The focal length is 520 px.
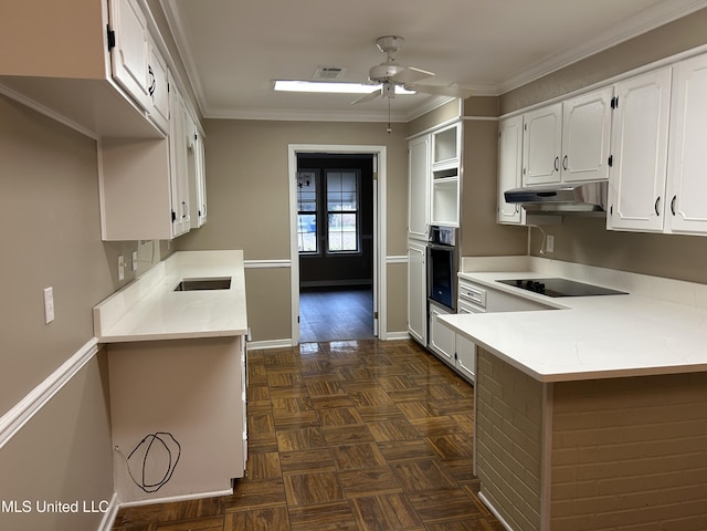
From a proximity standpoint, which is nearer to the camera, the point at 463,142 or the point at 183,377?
the point at 183,377

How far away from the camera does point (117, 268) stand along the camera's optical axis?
2.66m

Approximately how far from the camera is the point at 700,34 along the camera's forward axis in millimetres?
2455

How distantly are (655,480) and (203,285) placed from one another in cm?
342

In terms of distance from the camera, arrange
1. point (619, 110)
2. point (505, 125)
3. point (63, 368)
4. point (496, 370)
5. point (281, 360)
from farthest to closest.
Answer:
1. point (281, 360)
2. point (505, 125)
3. point (619, 110)
4. point (496, 370)
5. point (63, 368)

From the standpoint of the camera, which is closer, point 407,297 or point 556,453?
point 556,453

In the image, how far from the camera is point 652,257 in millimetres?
3039

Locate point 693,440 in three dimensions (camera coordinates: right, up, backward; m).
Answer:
(1.30, -0.67, -2.00)

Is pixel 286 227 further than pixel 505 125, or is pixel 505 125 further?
pixel 286 227

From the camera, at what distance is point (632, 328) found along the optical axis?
91.1 inches

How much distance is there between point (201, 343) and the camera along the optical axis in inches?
98.3

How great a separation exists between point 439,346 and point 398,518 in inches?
97.1

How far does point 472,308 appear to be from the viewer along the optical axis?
4.10 m

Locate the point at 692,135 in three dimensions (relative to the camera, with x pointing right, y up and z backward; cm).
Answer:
(161, 62, -247)

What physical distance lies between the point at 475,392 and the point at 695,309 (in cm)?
123

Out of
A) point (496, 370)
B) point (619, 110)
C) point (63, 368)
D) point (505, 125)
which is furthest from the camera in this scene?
point (505, 125)

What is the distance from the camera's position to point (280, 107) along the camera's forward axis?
5090mm

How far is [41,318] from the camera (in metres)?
1.60

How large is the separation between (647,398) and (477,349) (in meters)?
0.81

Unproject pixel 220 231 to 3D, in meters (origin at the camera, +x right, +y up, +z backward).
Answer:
(-1.33, 0.34, -5.19)

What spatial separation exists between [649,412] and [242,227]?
13.4 feet

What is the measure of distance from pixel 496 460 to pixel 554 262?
2149 mm

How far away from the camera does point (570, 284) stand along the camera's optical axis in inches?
141
